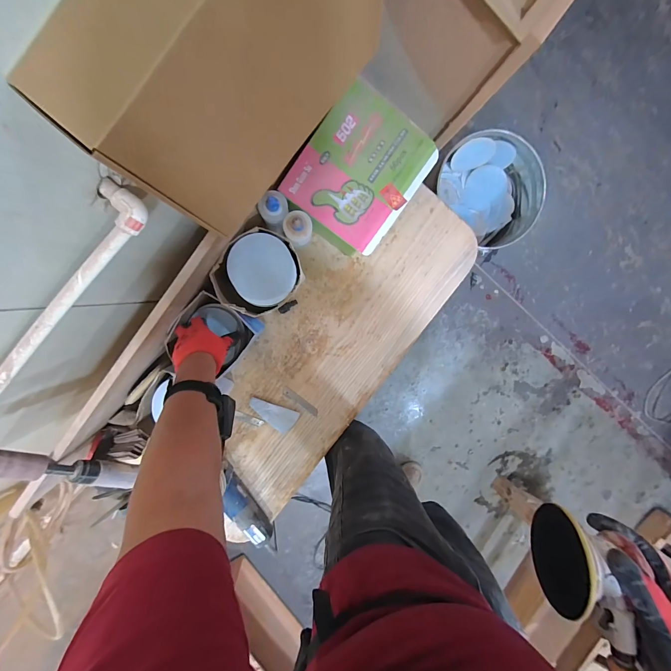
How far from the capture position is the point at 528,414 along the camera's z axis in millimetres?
1331

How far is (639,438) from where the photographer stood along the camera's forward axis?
137.8 centimetres

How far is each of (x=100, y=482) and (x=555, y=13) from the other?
971 mm

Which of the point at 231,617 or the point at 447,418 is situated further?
the point at 447,418

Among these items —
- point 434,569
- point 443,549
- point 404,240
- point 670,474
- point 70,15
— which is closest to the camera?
point 70,15

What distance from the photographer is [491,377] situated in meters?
1.294

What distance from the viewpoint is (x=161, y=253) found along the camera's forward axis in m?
0.643

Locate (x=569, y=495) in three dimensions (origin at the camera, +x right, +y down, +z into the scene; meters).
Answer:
(1.028, 0.705, 1.393)

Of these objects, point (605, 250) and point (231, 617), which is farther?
point (605, 250)

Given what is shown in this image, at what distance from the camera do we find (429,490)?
134.5 cm

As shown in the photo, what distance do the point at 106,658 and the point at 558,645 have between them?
1285mm

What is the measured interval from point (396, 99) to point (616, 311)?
126.8cm

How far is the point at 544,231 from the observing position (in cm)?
122.7

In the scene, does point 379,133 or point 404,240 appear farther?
point 404,240

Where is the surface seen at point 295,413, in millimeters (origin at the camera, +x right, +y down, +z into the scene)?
(-95, 187, 757)

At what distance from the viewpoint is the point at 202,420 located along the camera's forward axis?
0.397m

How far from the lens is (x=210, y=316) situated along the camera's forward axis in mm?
646

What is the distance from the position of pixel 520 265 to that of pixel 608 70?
2.450 feet

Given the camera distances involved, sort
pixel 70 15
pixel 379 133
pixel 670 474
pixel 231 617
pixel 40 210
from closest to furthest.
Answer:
pixel 231 617 < pixel 70 15 < pixel 40 210 < pixel 379 133 < pixel 670 474

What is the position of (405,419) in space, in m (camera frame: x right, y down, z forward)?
(0.286, 0.345, 1.293)

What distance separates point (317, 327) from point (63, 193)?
48.5cm

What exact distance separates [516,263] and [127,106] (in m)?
1.346

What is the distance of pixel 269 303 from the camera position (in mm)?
605
